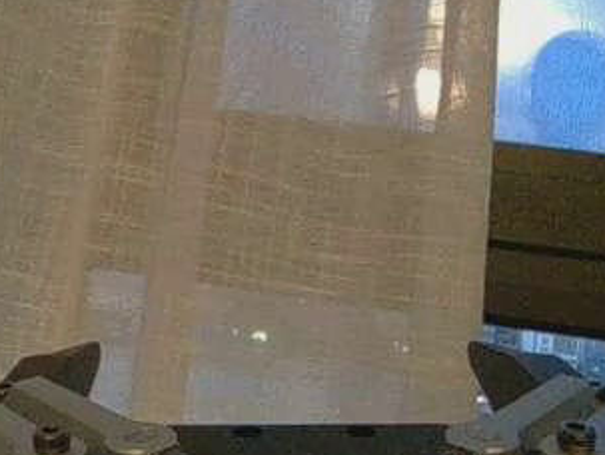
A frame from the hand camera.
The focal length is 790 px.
**Give a pixel on the pleated fabric, and its distance along the optical axis in metres.**
[104, 44], 0.425 metres

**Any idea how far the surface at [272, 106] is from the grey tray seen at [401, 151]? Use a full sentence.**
I don't see the grey tray anywhere in the frame.

